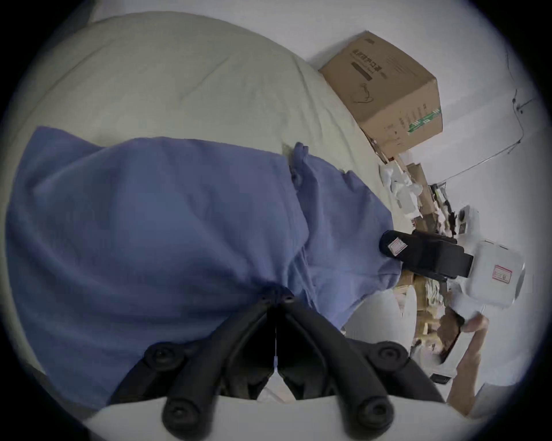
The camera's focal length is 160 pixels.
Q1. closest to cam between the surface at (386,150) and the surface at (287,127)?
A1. The surface at (287,127).

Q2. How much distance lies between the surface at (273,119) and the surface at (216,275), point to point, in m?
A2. ~0.187 m.

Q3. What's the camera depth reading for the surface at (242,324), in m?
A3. ~0.066 m.

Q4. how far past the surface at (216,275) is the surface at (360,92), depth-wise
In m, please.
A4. ~0.479 m.

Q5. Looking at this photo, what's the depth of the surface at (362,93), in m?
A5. ~0.572 m.

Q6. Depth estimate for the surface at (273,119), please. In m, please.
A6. ~0.181 m.

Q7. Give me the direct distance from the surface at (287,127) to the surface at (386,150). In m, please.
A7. ~0.987 m.

